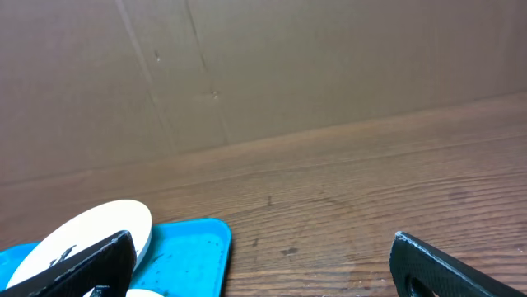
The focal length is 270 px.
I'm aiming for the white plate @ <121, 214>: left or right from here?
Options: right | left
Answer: left
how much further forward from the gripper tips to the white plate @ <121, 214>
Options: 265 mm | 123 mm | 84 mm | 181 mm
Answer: 265 mm
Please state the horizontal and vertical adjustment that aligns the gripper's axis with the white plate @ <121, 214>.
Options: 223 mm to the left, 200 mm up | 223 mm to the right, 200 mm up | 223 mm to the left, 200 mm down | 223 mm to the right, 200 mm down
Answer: 223 mm to the left, 200 mm down
